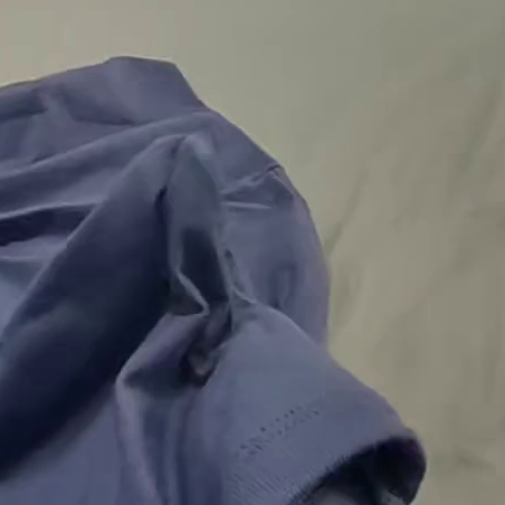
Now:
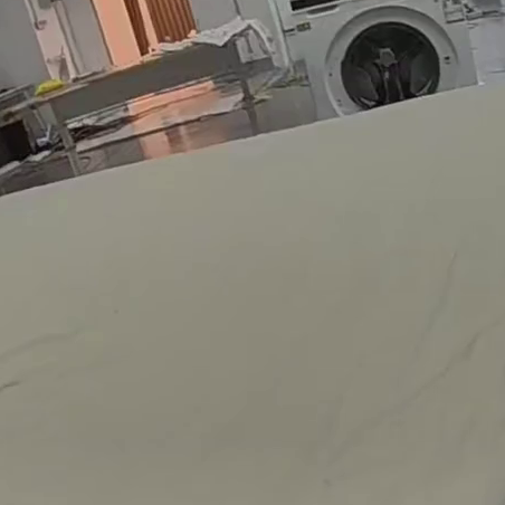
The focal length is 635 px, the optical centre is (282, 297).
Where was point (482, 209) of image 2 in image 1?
[194, 82]
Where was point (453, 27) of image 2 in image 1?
out of view
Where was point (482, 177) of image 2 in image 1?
[214, 35]
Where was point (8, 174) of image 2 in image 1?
out of view
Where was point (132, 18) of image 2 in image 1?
out of view
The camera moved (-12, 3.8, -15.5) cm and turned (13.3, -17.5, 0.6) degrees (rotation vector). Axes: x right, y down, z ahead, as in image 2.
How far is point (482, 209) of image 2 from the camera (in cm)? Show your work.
Same point in image 1: (194, 82)
Lens distortion: too large to triangulate
Depth by eye ≈ 57.9 cm
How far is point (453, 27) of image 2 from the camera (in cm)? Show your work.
Same point in image 1: out of view, so can't triangulate
Depth by eye ≈ 200.4 cm
